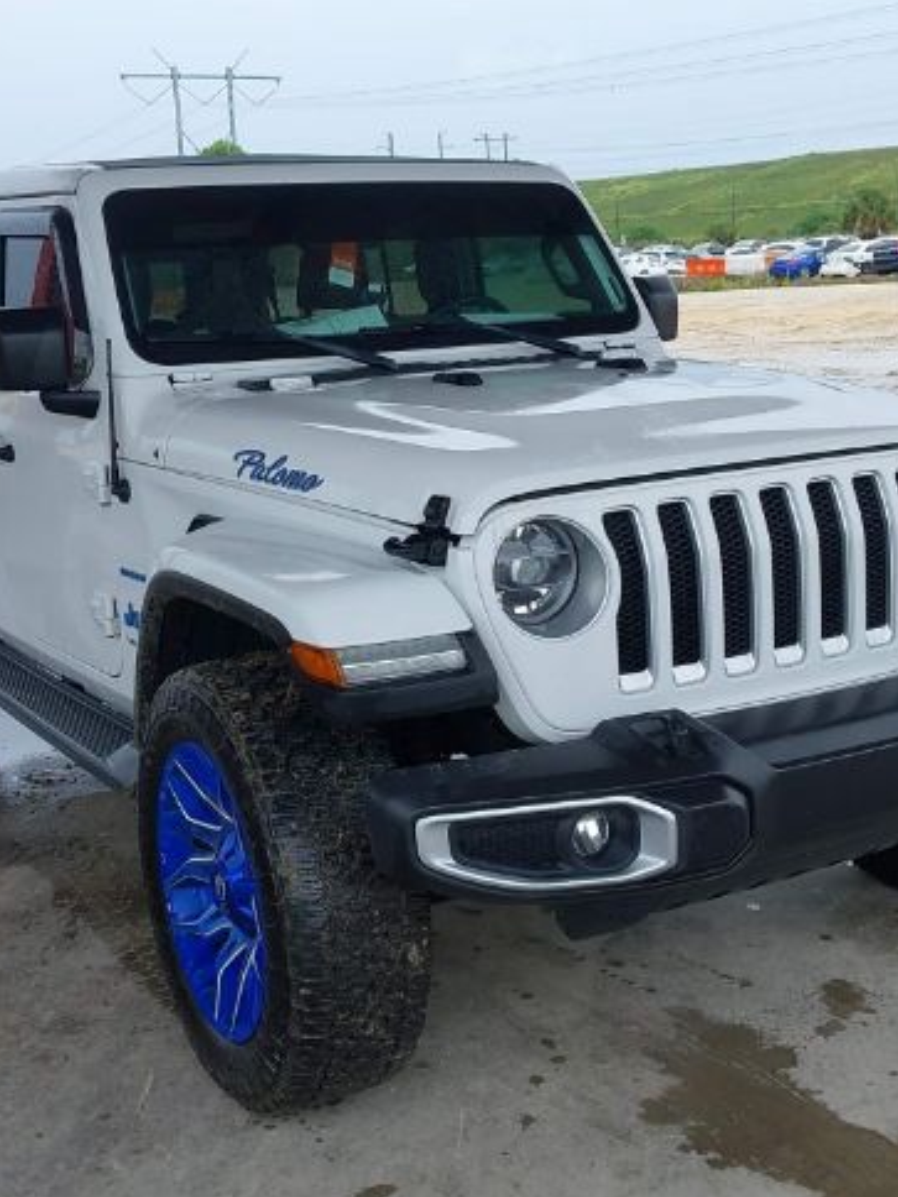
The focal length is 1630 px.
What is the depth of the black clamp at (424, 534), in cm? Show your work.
Edges: (384, 542), (455, 541)
Actual size ≈ 13.2 cm
Apparent size = √((455 − 384)² + (542 − 541)²) = 71 px
Distance from the camera = focal length × actual size / apparent size = 1630 × 13.2 / 71 = 303.0 cm
